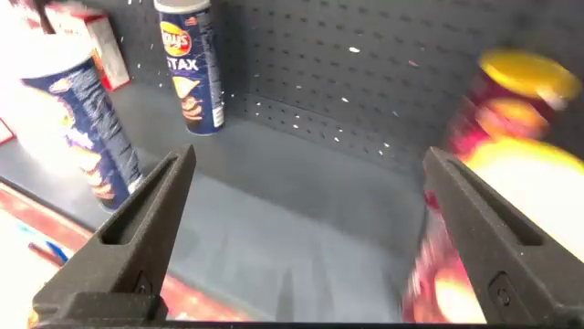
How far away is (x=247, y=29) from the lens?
0.47 meters

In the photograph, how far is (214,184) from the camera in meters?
0.45

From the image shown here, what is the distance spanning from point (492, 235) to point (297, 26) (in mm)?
422

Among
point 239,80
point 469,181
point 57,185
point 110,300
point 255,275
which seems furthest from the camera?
point 239,80

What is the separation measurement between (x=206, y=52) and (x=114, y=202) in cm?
25.0

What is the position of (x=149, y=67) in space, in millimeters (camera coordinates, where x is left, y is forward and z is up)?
(284, 596, 196)

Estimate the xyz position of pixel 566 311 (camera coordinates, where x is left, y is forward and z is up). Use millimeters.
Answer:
(-57, 61, -30)

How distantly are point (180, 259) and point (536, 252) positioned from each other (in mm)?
356

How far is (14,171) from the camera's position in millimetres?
443

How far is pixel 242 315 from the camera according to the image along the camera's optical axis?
1.037 feet

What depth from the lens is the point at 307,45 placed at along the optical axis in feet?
1.46

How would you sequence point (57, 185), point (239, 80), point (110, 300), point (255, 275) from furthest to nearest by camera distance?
point (239, 80) → point (57, 185) → point (255, 275) → point (110, 300)

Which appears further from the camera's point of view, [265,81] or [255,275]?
[265,81]

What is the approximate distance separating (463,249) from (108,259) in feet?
0.34

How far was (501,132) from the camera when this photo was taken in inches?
10.14

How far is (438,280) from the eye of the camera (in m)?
0.25

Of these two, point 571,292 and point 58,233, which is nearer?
point 571,292

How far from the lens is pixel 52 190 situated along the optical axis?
42.1 centimetres

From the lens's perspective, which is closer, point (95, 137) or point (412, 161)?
point (95, 137)

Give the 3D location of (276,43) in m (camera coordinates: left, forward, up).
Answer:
(0.021, 0.466, 0.190)

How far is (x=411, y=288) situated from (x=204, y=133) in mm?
401

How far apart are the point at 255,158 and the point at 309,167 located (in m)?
0.09

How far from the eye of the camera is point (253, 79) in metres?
0.53
